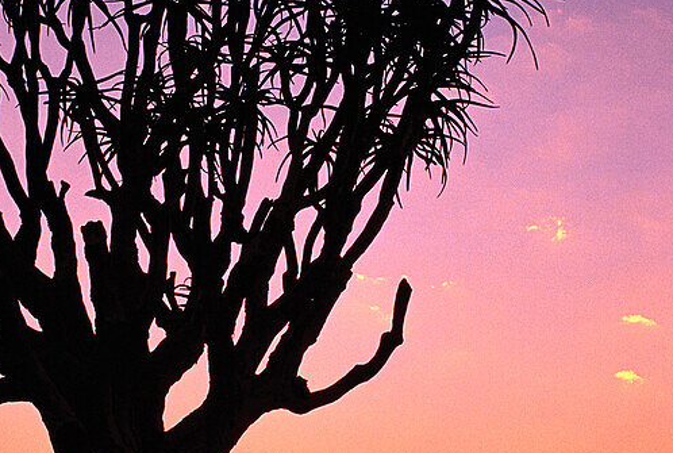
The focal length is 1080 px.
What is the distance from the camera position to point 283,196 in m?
9.06

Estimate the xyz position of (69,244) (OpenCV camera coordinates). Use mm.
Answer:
(-2231, 147, 8884)

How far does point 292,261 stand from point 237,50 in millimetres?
1909

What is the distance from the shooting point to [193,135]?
8859 millimetres

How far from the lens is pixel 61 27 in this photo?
9.14 metres

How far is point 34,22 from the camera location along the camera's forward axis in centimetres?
886

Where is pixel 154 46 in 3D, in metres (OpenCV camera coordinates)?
(-1.56, -1.54, 9.17)

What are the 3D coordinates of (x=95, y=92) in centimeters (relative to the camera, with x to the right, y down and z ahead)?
(-200, -111, 885)

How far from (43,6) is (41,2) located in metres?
0.05

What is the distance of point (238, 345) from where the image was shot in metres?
9.15

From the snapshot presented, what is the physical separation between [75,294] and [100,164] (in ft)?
3.91

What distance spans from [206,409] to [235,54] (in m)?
3.08

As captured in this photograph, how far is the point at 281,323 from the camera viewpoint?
939cm

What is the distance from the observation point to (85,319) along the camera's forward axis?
8.92m

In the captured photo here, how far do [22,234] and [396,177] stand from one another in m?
3.37

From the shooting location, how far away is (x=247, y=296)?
30.6 ft

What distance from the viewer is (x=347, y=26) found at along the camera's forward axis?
31.6ft

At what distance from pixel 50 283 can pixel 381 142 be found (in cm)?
343
